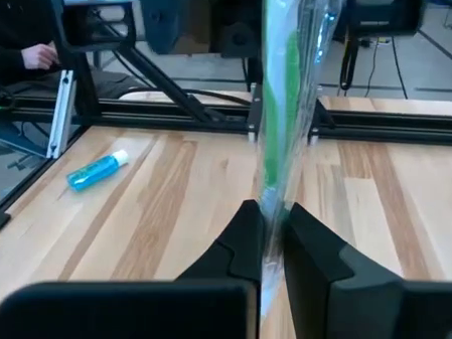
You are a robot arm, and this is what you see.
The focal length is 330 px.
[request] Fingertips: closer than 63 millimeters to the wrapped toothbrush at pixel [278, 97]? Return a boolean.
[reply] True
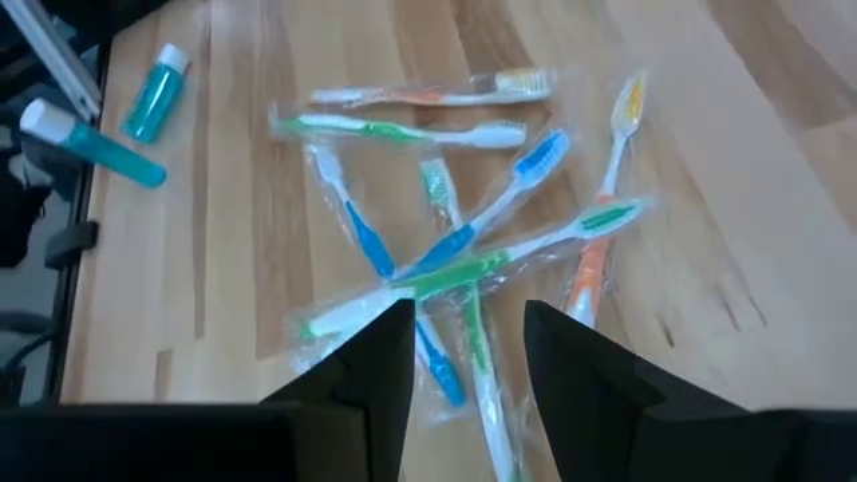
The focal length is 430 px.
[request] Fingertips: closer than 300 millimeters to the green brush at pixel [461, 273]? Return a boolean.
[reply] True
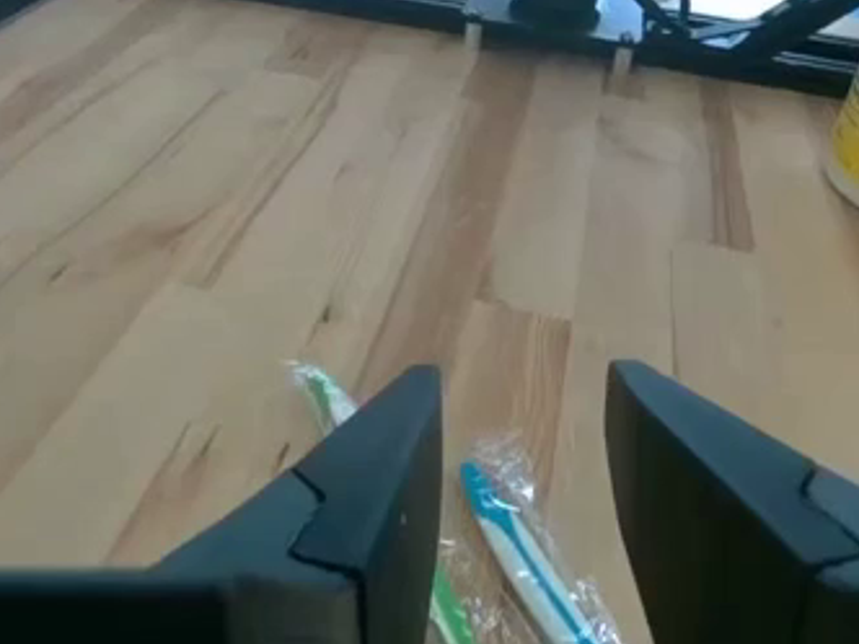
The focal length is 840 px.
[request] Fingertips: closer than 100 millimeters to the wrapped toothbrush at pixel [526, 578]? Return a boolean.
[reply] False
